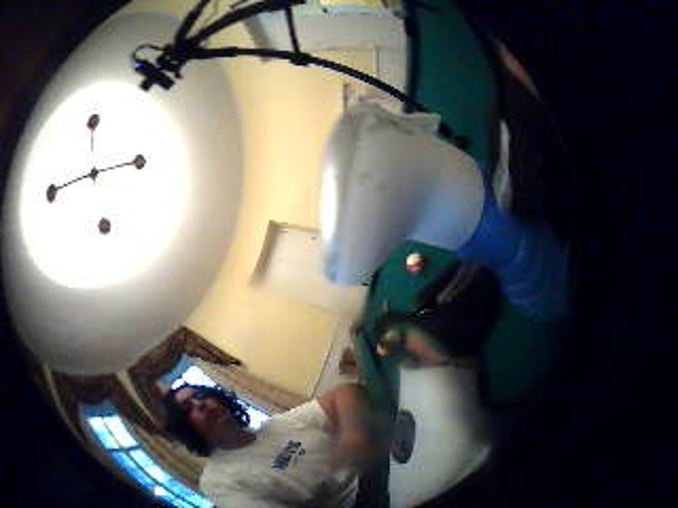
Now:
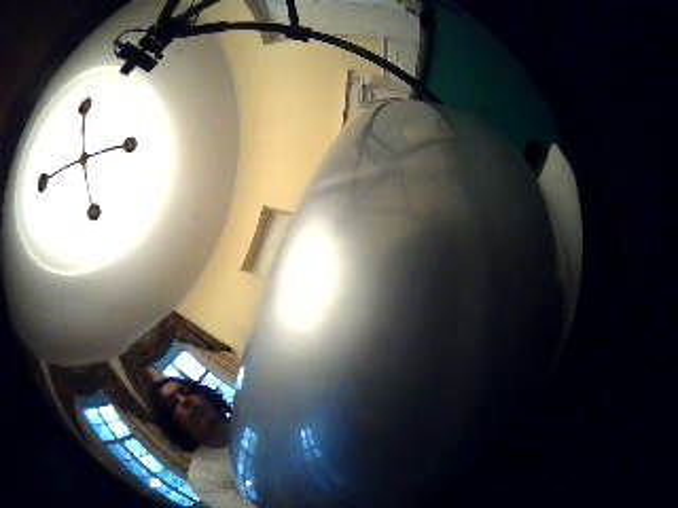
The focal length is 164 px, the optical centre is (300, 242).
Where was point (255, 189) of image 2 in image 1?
[261, 206]
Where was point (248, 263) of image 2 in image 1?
[256, 279]
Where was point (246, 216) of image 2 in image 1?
[253, 233]
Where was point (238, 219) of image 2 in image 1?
[245, 235]
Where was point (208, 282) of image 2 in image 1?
[217, 297]
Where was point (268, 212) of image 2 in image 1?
[274, 228]
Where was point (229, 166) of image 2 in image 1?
[236, 183]
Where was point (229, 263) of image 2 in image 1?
[238, 279]
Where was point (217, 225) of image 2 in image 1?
[225, 241]
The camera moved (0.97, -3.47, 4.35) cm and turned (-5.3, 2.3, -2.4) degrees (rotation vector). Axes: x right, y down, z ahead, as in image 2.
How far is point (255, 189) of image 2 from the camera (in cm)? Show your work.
In image 1: (261, 206)
Lens distortion: small
Corrected for the turn = (261, 206) rotated by (5.3, -2.3, 2.4) degrees = (255, 187)
Disparity in y = 187 − 189 = -2 px, too small to triangulate
Depth by eye ≈ 349.3 cm
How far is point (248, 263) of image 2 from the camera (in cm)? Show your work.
In image 1: (256, 279)
Lens distortion: small
Corrected for the turn = (256, 279) rotated by (5.3, -2.3, 2.4) degrees = (248, 262)
Disparity in y = 262 − 263 = -1 px, too small to triangulate
Depth by eye ≈ 351.0 cm
